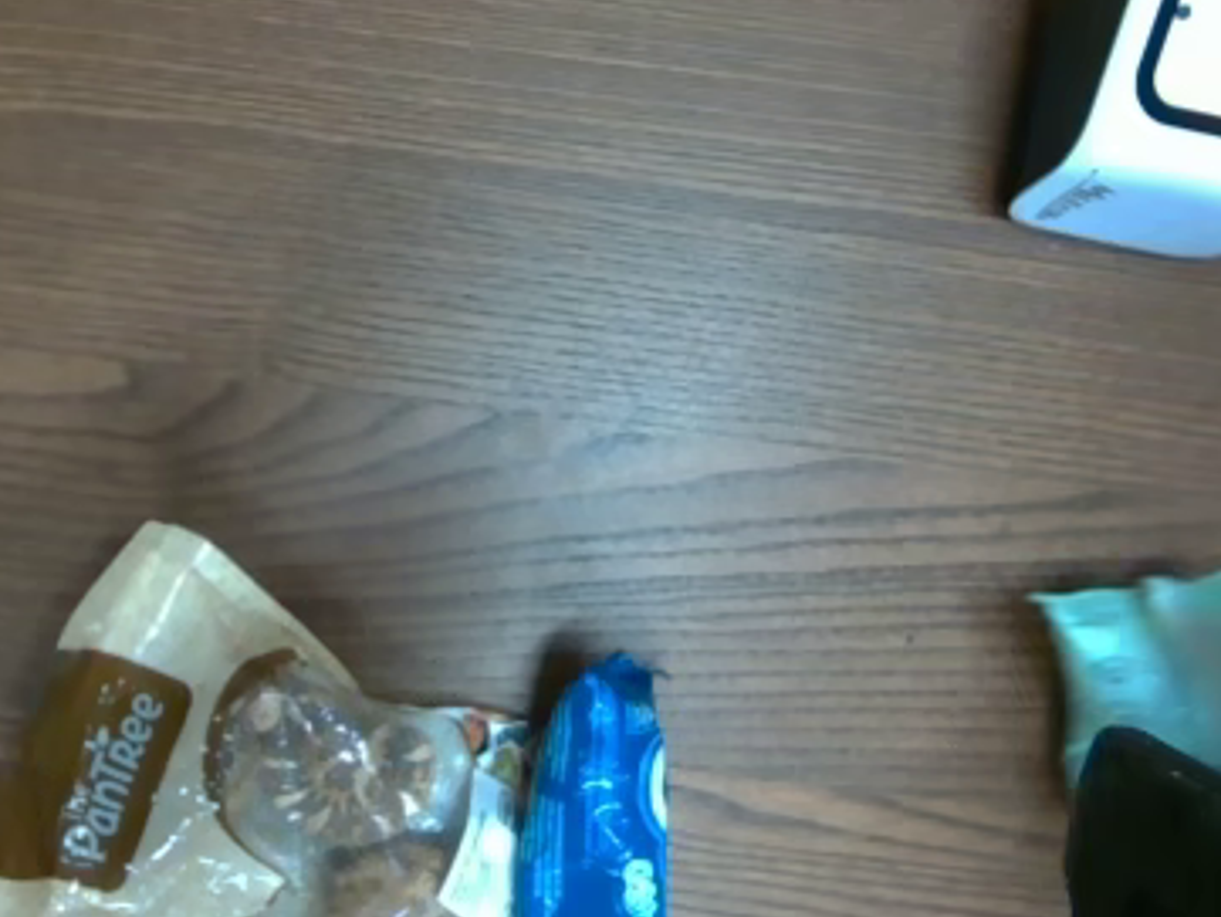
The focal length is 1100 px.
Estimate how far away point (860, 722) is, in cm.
40.0
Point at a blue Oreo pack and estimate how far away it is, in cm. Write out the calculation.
Pixel: (593, 830)
Opposite edges: (526, 829), (664, 833)
Apparent size = √((664 - 526)² + (833 - 829)²) = 138 px
Actual size ≈ 4.4 cm
Depth = focal length · actual size / apparent size = 1100 · 4.4 / 138 = 35.1 cm
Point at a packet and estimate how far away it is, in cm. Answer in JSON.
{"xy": [235, 847], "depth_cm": 34.8}
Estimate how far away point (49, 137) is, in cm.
39.7
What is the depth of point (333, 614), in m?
0.392
